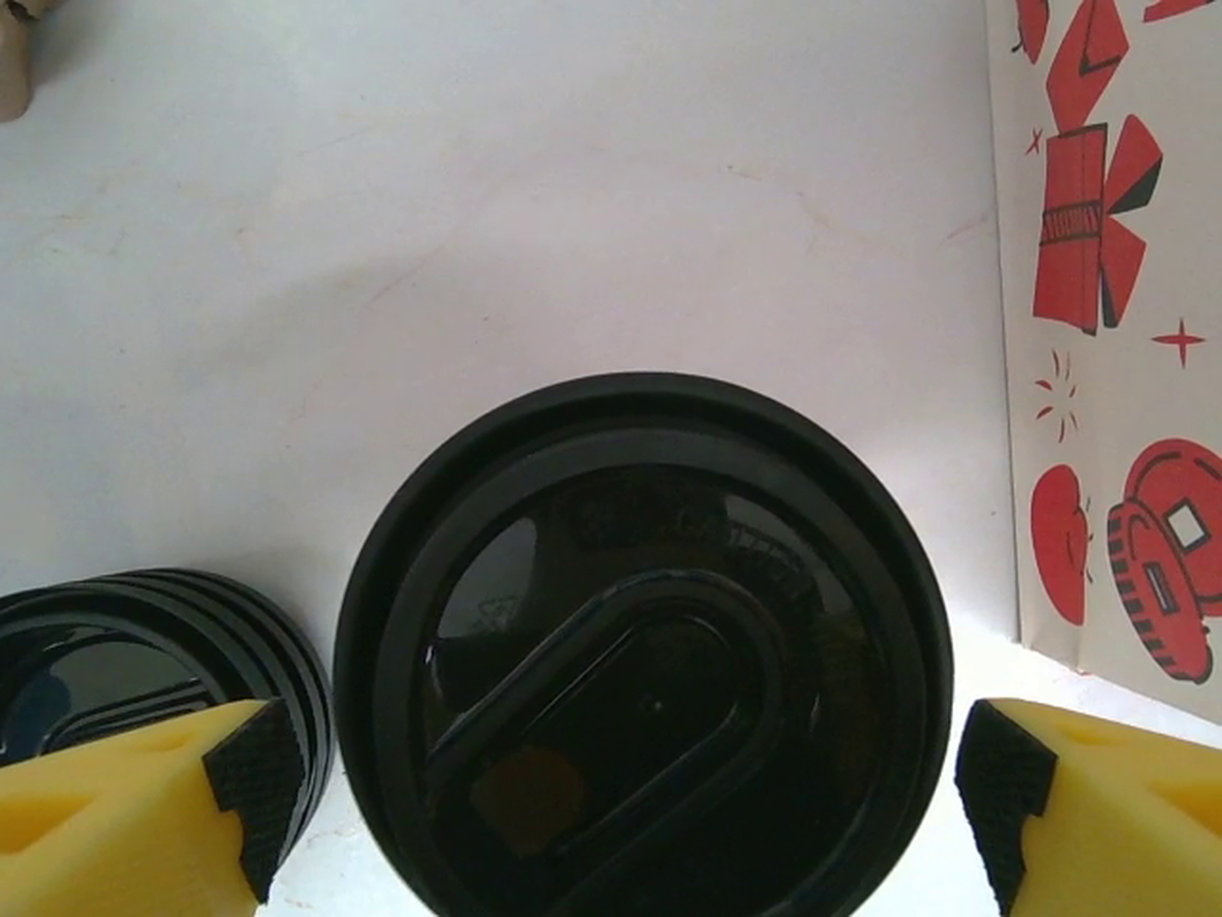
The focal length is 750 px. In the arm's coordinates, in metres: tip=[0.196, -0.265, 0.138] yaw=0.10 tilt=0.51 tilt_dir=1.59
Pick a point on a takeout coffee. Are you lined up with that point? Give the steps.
Takeout coffee: pixel (644, 652)
Spot straight below the gripper: (623, 726)
Error right in the picture ≈ 0.003 m
Error up in the picture ≈ 0.010 m
Picture right, in the arm's axes = (cos(yaw), sin(yaw)) = (cos(0.10), sin(0.10)) = (0.995, 0.100)
Picture up, in the arm's axes = (-sin(yaw), cos(yaw)) = (-0.100, 0.995)
Move = error right × picture right + error up × picture up = 0.003 × (0.995, 0.100) + 0.010 × (-0.100, 0.995) = (0.002, 0.010) m
Goal = tip + move = (0.196, -0.265) + (0.002, 0.010) = (0.198, -0.255) m
Length of the move = √(0.002² + 0.010²) = 0.010 m
Lined up (within 0.02 m)? 0.010 < 0.02, so yes
